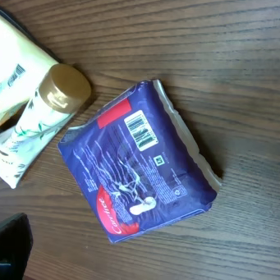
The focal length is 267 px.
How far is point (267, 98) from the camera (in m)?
0.24
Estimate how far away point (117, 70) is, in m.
0.29
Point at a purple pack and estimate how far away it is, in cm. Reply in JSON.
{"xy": [135, 162], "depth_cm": 23.8}
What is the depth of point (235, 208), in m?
0.28
